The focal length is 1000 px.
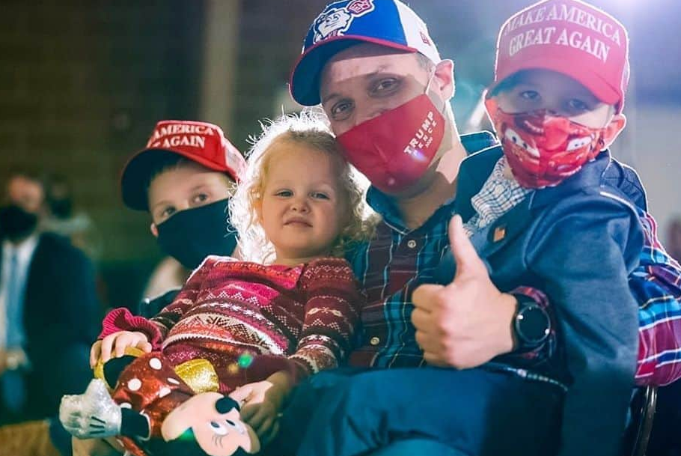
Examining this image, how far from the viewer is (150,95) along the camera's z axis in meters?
5.51

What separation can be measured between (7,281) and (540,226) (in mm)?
3344

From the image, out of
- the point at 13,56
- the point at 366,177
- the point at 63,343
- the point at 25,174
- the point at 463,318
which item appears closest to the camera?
the point at 463,318

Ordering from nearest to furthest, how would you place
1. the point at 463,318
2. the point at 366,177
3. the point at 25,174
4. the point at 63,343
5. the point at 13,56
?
the point at 463,318 → the point at 366,177 → the point at 63,343 → the point at 25,174 → the point at 13,56

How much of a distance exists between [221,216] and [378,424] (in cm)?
75

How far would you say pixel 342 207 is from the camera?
165cm

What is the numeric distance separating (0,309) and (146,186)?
8.21 ft

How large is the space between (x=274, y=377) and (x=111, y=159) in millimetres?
4390

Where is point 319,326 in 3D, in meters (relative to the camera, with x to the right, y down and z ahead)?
(-0.03, 0.15, 1.47)

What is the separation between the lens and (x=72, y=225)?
16.9 feet

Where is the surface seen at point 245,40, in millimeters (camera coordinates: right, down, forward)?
(-501, -991, 5309)

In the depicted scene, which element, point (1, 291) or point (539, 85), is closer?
point (539, 85)

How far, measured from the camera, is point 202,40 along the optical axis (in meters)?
5.30

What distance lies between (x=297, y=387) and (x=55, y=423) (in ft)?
5.86

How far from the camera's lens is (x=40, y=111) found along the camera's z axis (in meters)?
5.54

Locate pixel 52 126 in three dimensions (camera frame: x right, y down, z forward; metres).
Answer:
(-1.58, -0.56, 5.54)

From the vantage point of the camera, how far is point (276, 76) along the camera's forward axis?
17.8 ft

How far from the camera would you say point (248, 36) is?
17.4 feet

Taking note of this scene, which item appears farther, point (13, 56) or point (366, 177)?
point (13, 56)

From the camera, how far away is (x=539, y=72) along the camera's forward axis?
4.07 feet

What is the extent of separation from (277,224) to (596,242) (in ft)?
2.08

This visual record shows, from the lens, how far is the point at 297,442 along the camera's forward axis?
130 cm

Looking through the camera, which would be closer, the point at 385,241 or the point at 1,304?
the point at 385,241
